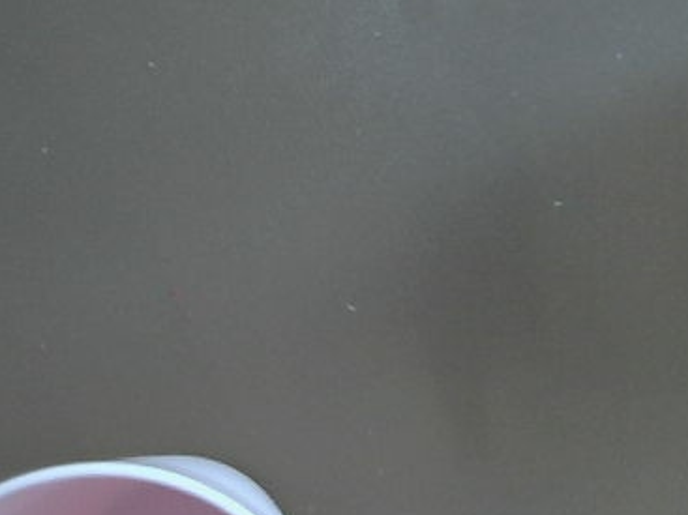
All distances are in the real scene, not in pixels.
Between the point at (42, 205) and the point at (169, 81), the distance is 45 mm.
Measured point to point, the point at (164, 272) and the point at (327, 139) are 54 mm apart.
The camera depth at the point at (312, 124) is 222 mm.
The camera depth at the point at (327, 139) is 222 mm.
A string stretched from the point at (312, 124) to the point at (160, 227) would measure 47 mm.
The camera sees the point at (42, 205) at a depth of 218 mm.
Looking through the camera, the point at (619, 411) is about 219 mm away.
